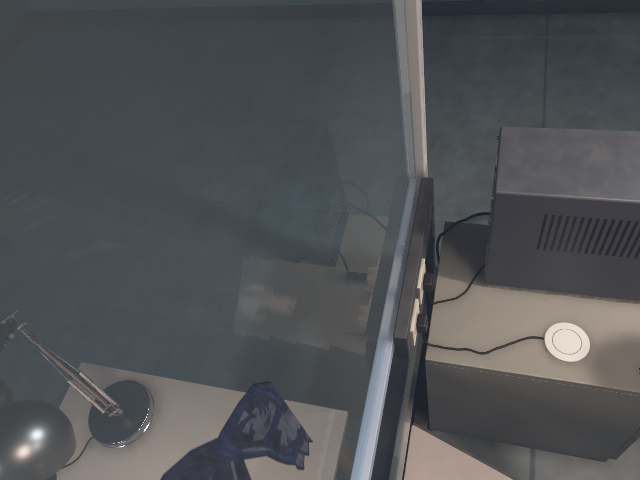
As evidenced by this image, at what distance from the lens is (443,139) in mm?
2556

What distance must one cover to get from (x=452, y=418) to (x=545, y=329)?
494 mm

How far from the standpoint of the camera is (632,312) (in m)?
1.334

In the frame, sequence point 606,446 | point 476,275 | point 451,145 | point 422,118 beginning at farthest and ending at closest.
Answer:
point 451,145 → point 606,446 → point 476,275 → point 422,118

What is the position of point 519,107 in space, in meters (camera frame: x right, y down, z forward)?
(0.924, -0.614, 2.583)

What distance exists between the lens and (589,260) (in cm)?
124.1

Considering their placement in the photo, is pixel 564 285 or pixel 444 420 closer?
pixel 564 285

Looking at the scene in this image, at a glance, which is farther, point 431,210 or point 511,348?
point 431,210

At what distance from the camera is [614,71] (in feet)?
8.538

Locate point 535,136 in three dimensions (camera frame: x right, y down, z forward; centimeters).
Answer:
(46.0, -22.1, 118.9)

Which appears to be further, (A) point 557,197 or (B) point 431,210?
(B) point 431,210

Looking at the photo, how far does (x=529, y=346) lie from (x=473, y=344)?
0.129 metres

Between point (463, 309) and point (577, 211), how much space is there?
1.344 feet

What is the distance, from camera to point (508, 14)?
2.972 metres

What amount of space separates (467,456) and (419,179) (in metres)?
0.712

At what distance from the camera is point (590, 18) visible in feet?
9.312

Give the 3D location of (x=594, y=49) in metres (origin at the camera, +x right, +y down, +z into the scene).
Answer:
(1.333, -0.925, 2.708)

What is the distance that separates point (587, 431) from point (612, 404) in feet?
0.765

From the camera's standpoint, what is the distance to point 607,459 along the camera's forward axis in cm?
167.0

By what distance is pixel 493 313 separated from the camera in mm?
1396

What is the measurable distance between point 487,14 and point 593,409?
2314 millimetres

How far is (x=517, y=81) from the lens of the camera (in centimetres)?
268.0

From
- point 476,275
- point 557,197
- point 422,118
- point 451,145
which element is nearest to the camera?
point 557,197
